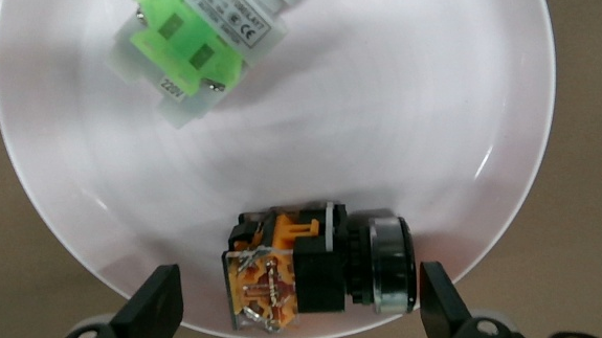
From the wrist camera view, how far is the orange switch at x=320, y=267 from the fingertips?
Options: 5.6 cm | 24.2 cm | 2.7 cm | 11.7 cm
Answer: 2.7 cm
